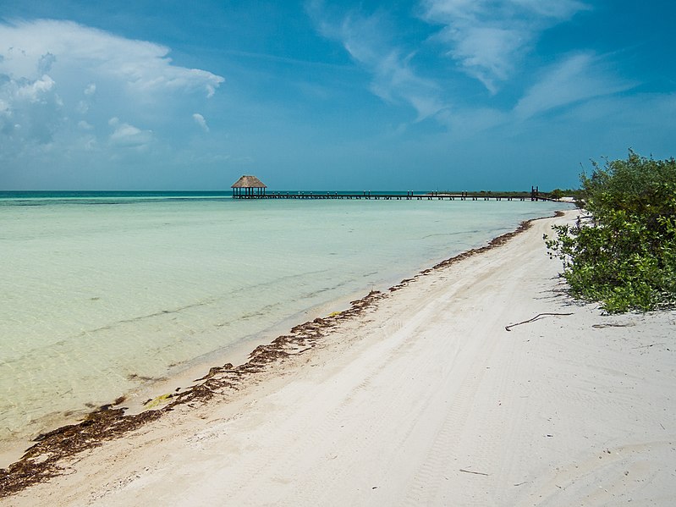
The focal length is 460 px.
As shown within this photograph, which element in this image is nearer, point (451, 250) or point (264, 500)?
point (264, 500)

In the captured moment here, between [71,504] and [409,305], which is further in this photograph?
[409,305]

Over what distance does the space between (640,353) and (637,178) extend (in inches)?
513

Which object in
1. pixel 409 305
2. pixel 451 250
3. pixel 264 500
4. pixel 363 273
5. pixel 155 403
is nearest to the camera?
pixel 264 500

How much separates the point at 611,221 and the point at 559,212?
32811 millimetres

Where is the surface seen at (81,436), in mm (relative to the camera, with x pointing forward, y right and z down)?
(3613, -2012, 1434)

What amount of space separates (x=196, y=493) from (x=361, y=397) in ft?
4.95

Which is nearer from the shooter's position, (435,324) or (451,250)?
(435,324)

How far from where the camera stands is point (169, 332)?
21.5 feet

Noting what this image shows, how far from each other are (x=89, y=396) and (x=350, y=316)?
11.7 ft

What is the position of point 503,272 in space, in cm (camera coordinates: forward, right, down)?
(971, 350, 39)

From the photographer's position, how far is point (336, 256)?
46.8ft

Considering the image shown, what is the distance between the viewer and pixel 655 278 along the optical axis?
4957mm

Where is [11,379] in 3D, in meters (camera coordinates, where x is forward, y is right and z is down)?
(4.84, -3.43, 1.33)

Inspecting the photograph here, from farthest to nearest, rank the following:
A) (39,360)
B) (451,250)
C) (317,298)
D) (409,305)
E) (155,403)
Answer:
(451,250) > (317,298) > (409,305) > (39,360) > (155,403)

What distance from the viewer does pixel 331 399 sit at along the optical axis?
369 cm

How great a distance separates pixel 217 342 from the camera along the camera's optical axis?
20.2 ft

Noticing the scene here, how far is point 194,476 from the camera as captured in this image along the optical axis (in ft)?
8.83

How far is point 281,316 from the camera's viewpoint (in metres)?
7.40

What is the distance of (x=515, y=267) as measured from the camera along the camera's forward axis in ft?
33.2

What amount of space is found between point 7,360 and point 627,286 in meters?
7.26

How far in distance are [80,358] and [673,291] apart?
6671mm

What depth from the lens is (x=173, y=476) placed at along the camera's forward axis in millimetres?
2711
